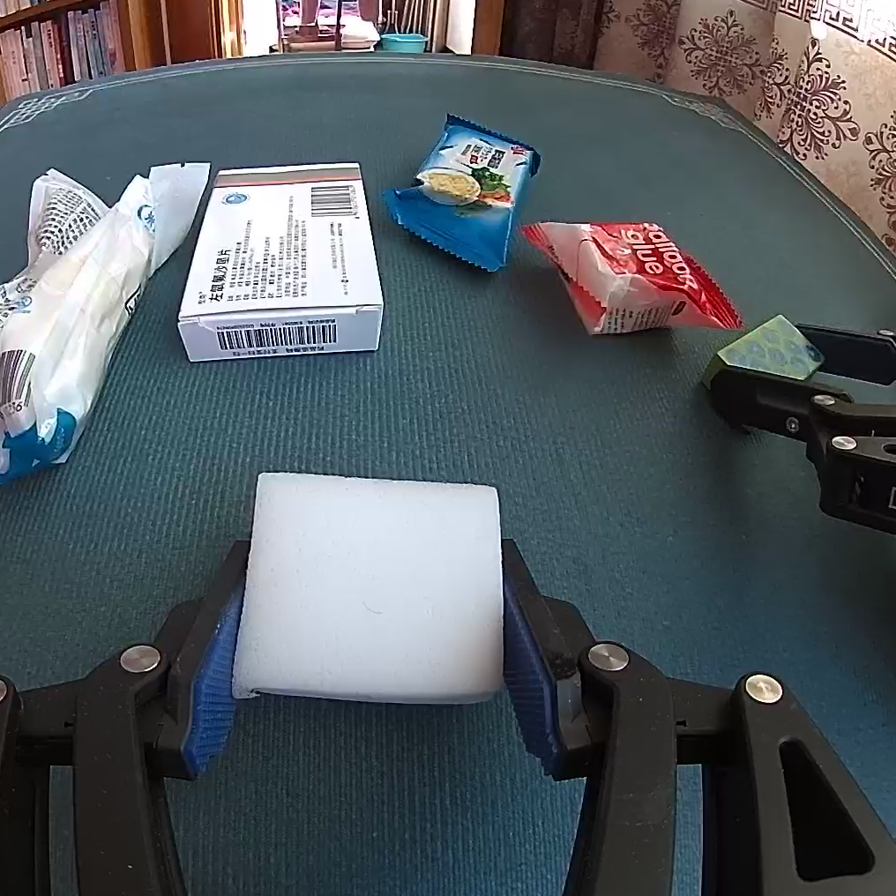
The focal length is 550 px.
Input: Does the white foam block seen at (372, 593) measure less than 6.3 centimeters from side to side?
Output: Yes
Input: For this image, determine the depth of the white bag seen at (10, 383). A rough figure will do.
Output: 11 centimeters
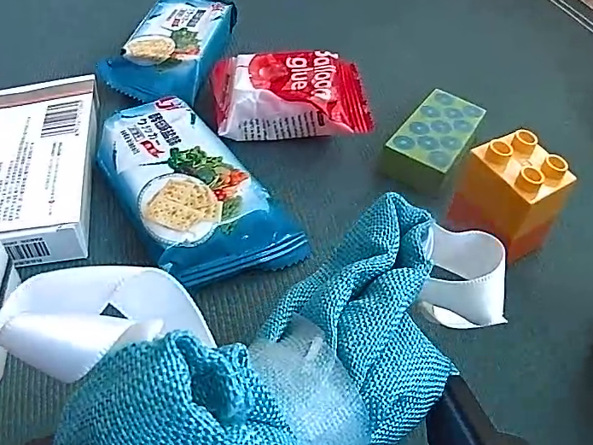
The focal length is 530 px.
Input: For this image, determine the depth of the red-and-white packet seen at (293, 94). A rough figure will do.
Output: 22 centimeters
